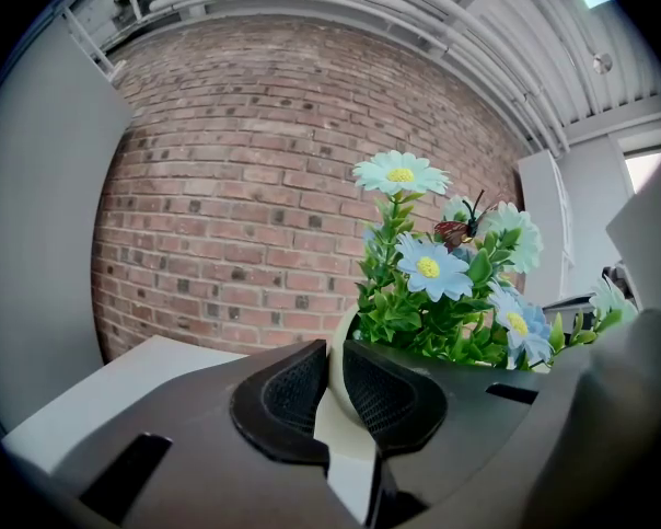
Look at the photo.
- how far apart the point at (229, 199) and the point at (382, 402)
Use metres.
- 0.532 metres
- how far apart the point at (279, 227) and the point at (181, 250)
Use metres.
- 0.307 metres
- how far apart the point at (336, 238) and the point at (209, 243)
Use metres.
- 0.370 metres
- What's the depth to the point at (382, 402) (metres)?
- 0.062 metres
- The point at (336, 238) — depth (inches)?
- 19.1 inches
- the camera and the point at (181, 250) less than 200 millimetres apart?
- no
